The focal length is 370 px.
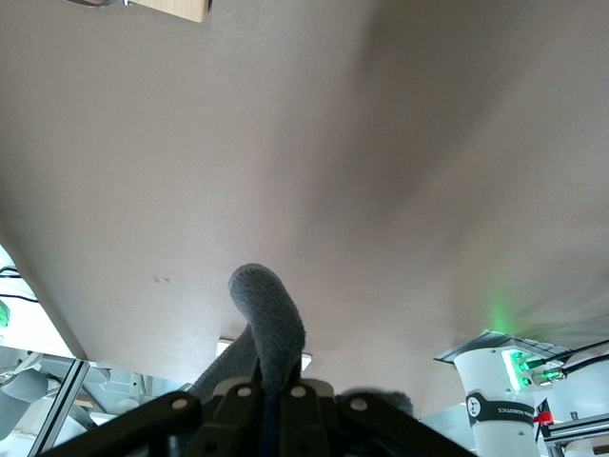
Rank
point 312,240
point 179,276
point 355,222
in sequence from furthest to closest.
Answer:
point 179,276
point 312,240
point 355,222

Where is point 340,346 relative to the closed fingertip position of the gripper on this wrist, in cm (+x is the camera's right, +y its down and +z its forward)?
(8.8, 20.9, 69.0)

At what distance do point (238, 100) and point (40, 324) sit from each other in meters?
0.913

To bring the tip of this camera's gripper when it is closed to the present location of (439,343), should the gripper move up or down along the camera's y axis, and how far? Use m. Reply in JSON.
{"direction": "down", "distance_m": 0.183}

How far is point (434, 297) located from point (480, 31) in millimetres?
450

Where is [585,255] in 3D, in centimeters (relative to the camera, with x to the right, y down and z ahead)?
(39.6, 3.6, 51.8)

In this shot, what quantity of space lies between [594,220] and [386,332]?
433 mm

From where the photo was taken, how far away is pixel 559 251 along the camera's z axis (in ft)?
1.693

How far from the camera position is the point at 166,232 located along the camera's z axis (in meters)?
0.573

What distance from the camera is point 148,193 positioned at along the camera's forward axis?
0.507 meters

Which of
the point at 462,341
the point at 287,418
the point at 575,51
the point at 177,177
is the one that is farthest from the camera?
the point at 462,341

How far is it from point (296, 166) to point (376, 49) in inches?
6.33

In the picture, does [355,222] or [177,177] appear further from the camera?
[355,222]

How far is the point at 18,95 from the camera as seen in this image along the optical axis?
0.402m

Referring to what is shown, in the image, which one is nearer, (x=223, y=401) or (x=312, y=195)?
(x=223, y=401)

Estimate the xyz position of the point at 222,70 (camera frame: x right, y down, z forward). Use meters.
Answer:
(-0.083, -0.155, 0.357)

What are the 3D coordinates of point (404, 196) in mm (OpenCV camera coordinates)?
(123, -42, 463)

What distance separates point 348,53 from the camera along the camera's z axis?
13.09 inches

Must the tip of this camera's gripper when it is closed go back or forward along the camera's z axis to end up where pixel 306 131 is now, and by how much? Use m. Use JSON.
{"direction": "forward", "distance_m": 0.239}

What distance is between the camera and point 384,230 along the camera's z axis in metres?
0.518

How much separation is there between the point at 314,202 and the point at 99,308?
623 mm

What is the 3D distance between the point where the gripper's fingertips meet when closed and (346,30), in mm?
282

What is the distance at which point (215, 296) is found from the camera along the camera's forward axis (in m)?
0.724

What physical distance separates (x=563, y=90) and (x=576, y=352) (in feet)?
2.122

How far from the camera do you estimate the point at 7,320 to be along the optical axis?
3.050ft

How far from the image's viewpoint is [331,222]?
51.6 centimetres

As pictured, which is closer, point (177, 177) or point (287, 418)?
point (287, 418)
